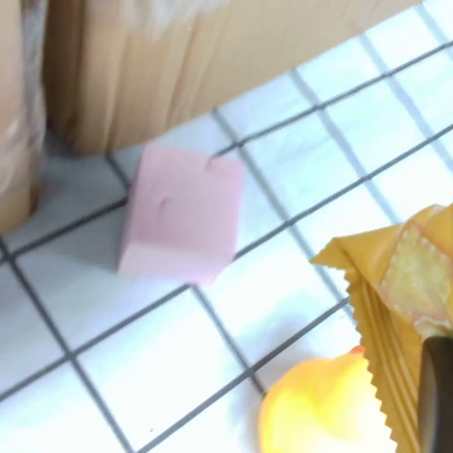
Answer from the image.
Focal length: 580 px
Looking at the pink block near column 183, row 215, how wide is it?
A. 0.019 metres
B. 0.037 metres
Answer: B.
Estimate how far from the lens the pink block near column 183, row 215 is.
A. 0.079 metres
B. 0.124 metres
C. 0.195 metres
Answer: C.
